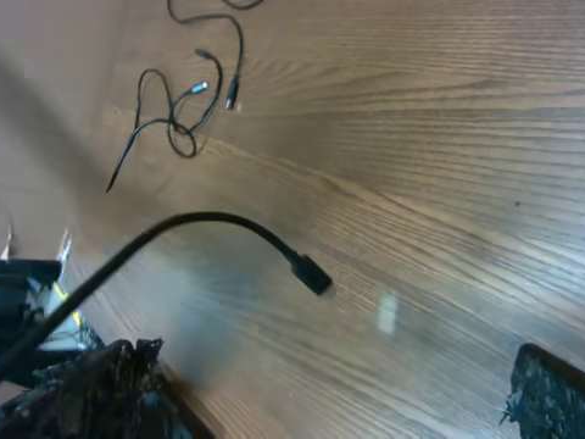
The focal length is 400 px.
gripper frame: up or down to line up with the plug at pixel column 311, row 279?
down

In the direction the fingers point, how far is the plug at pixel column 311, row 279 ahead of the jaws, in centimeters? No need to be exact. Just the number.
30

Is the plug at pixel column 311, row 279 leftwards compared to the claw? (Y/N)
Y.

